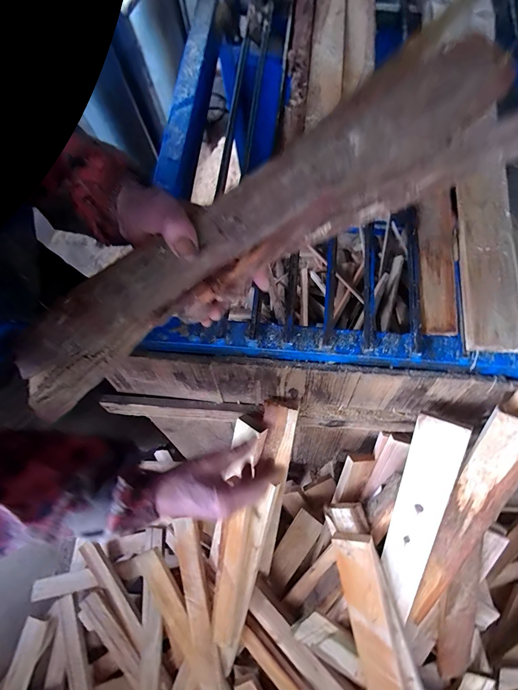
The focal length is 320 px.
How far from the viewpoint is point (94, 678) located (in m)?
0.930

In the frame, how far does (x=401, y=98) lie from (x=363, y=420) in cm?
42.6

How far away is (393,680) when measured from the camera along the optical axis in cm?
54.8

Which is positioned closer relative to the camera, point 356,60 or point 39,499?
point 39,499

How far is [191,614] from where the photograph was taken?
0.772 meters

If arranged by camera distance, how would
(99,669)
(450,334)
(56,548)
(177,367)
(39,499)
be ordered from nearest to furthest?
(39,499) → (450,334) → (177,367) → (99,669) → (56,548)

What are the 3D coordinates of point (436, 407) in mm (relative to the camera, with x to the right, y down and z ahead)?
(293, 105, 487)

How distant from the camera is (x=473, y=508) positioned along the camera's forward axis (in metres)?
0.451

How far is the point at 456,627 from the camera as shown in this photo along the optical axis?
59.3cm

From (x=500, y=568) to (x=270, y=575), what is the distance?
0.791 m

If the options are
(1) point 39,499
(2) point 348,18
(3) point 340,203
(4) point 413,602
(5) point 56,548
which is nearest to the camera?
(3) point 340,203

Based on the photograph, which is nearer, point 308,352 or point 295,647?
point 308,352

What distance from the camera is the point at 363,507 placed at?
0.563 m

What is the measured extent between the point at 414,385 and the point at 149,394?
429mm

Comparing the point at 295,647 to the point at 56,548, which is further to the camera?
the point at 56,548

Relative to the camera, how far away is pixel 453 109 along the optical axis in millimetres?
213

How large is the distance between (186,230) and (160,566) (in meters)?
0.863

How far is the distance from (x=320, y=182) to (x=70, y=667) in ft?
4.655

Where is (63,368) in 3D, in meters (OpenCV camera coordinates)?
(-0.196, 0.028, 0.357)

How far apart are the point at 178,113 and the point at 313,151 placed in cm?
43.9

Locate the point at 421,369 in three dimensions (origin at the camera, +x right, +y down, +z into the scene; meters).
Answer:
(0.234, 0.037, 0.430)

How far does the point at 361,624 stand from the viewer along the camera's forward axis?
1.840 feet

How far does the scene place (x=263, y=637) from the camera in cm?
68.5
